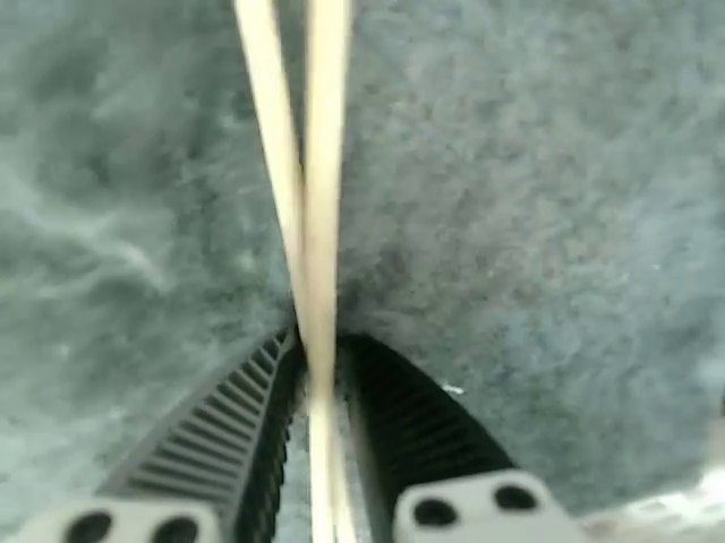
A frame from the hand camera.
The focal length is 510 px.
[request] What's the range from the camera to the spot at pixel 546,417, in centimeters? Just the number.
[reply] 14.6
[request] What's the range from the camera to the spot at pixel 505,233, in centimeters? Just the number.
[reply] 11.3
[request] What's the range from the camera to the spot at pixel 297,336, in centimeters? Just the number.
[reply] 11.8
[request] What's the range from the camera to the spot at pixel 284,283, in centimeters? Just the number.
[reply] 11.6
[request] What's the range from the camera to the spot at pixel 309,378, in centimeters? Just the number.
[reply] 12.0
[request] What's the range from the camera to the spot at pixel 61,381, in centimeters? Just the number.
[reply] 12.4
